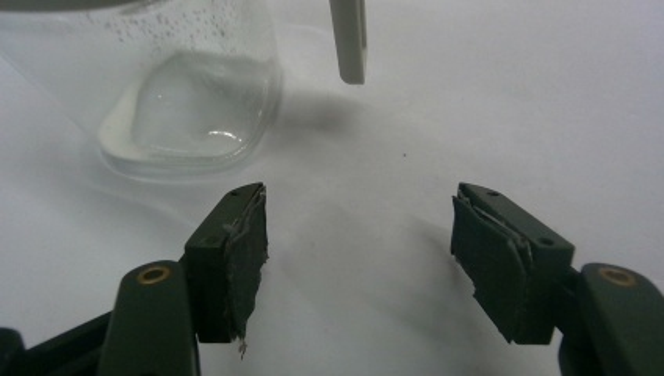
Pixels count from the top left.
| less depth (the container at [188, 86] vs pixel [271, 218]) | pixel [271, 218] |
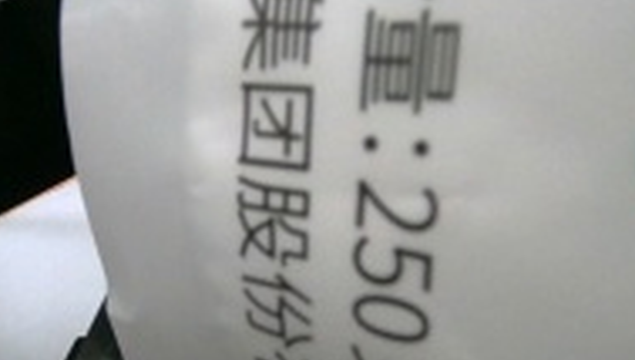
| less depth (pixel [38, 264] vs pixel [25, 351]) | pixel [25, 351] |
